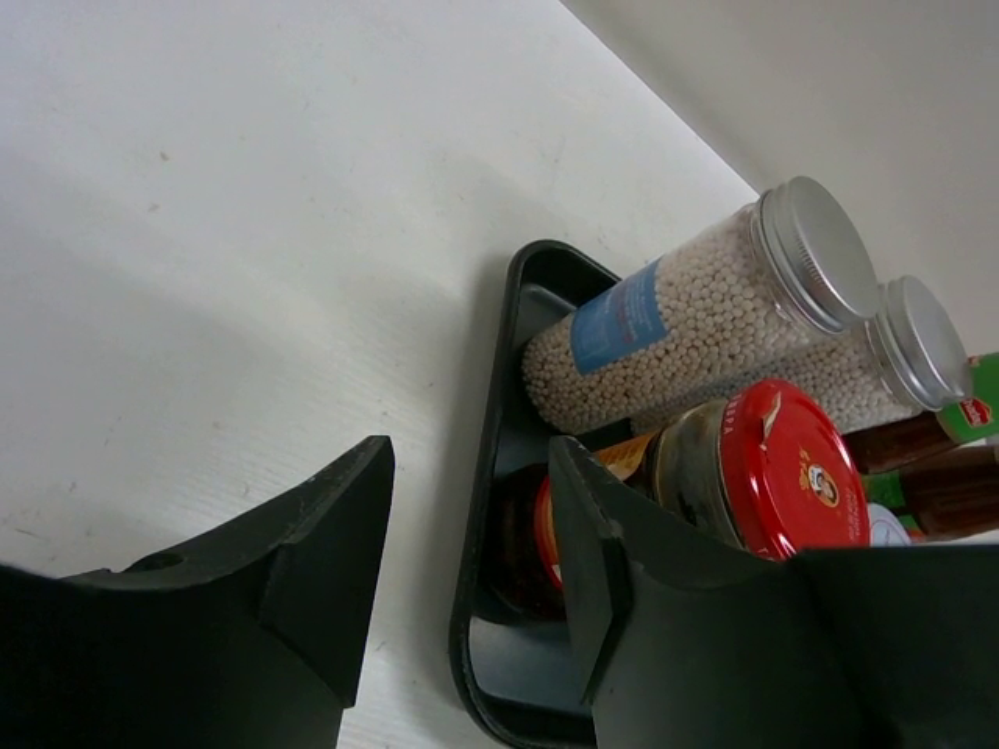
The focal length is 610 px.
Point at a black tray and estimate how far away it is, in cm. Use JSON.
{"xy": [511, 662], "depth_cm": 25.1}
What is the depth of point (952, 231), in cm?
60.6
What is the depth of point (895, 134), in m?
0.540
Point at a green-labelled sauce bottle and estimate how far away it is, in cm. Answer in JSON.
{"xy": [882, 448], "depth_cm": 30.6}
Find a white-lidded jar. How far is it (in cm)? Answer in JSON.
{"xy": [778, 280], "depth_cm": 20.5}
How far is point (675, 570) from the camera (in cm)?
6.8
